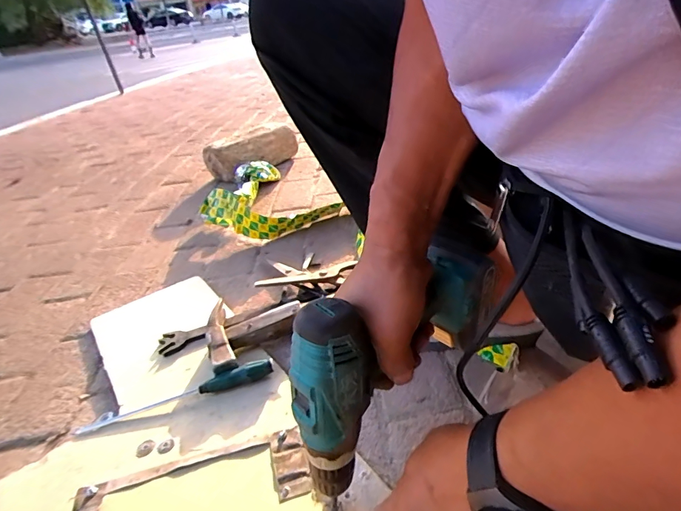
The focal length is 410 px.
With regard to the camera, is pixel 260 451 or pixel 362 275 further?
pixel 260 451

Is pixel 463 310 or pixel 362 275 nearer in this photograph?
pixel 362 275

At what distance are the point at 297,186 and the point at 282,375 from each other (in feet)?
2.36

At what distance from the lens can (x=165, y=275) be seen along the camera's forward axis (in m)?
0.88

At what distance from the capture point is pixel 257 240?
0.93 meters

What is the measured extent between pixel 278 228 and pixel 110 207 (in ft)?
1.98

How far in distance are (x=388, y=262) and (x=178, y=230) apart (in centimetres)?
83.8

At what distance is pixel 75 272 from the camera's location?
0.92m

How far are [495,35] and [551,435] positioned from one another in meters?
0.18

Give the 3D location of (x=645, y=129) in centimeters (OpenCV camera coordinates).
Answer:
(12.3, -5.1, 15.5)

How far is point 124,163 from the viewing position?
1.57 metres

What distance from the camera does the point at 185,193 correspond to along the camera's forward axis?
124.5 cm

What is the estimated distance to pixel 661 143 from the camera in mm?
149

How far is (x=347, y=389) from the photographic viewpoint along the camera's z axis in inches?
11.86

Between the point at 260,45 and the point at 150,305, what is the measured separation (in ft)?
1.70

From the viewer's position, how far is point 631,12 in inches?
4.69

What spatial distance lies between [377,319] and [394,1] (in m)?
0.29

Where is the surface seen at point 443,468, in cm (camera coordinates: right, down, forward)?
(7.3, 14.9, 28.3)

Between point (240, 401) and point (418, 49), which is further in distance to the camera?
point (240, 401)

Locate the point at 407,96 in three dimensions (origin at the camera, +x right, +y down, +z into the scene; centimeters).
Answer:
(5.2, -12.2, 31.5)

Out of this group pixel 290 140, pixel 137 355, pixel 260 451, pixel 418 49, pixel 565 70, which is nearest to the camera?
pixel 565 70

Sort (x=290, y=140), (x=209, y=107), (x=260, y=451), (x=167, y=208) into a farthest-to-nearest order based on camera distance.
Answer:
(x=209, y=107) > (x=290, y=140) > (x=167, y=208) > (x=260, y=451)

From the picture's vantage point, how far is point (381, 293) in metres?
0.31
